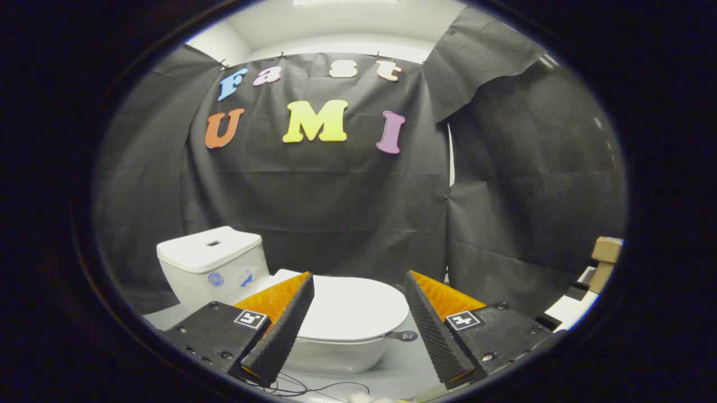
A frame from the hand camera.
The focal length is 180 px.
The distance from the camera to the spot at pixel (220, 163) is 93 centimetres.
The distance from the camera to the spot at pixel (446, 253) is 98 centimetres.
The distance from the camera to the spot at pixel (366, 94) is 97 centimetres.
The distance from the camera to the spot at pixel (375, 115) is 102 centimetres.
